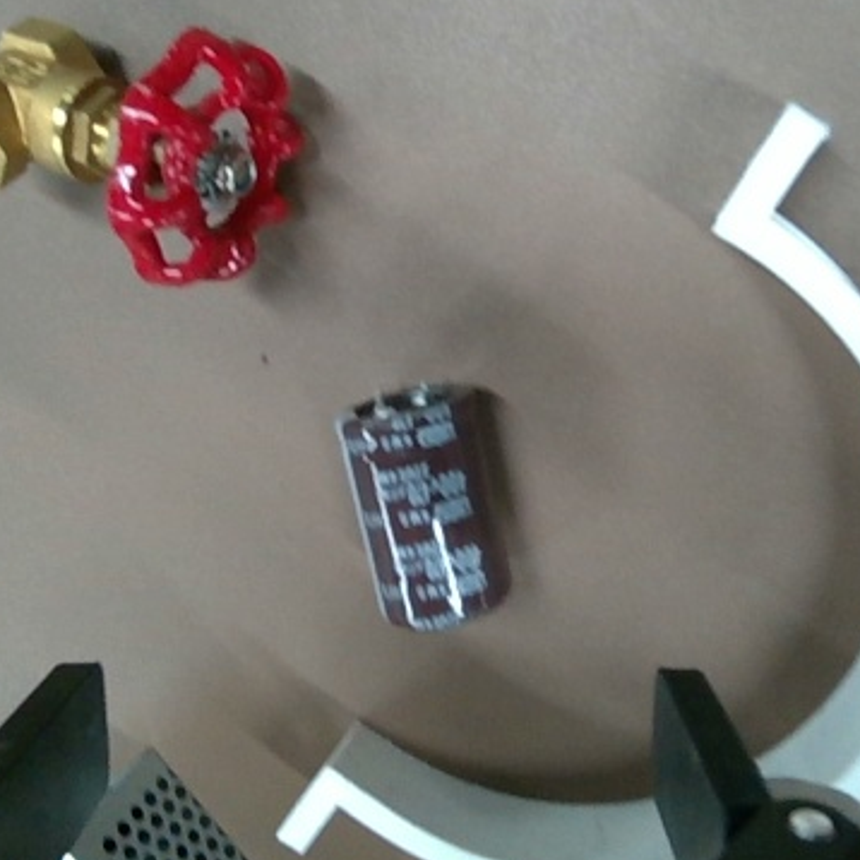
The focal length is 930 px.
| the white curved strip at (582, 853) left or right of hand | Right. |
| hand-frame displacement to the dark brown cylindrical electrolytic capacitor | 0.5 centimetres to the right, 4.5 centimetres up and 2.8 centimetres forward. |
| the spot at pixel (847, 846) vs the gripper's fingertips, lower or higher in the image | Lower. |
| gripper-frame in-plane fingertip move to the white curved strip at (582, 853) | 4.3 centimetres to the right and 5.2 centimetres down. |
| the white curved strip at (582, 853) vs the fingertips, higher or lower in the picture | Lower. |
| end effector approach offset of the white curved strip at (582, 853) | 4.1 centimetres. |
